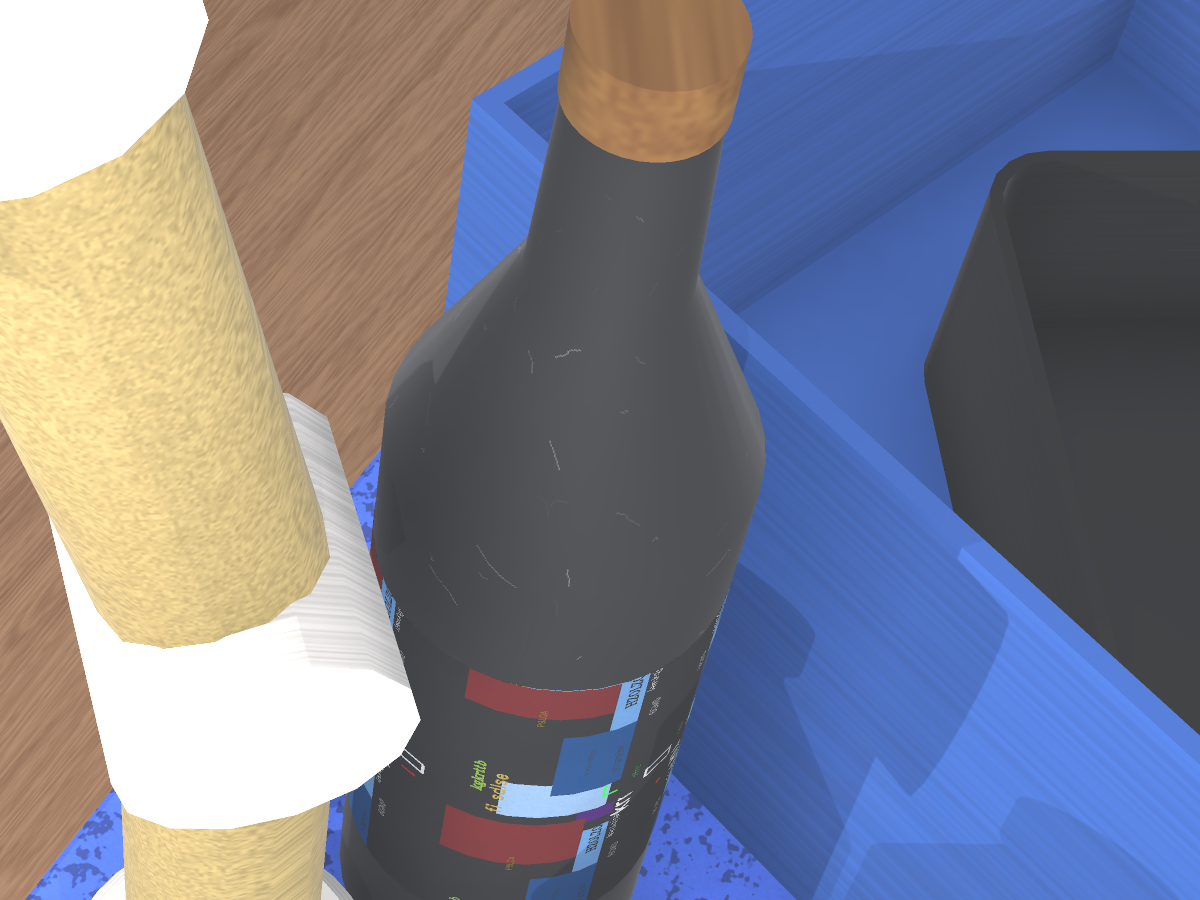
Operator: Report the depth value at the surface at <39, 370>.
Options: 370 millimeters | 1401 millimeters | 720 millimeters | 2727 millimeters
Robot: 370 millimeters
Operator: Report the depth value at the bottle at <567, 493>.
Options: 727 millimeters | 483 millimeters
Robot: 483 millimeters
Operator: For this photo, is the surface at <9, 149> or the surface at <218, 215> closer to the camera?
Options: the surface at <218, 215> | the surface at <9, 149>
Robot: the surface at <9, 149>
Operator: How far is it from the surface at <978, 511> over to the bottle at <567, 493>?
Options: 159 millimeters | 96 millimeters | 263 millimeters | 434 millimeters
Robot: 263 millimeters
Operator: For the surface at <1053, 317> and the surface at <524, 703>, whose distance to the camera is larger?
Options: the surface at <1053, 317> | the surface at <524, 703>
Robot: the surface at <1053, 317>
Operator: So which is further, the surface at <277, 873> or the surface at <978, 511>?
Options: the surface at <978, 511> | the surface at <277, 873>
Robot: the surface at <978, 511>
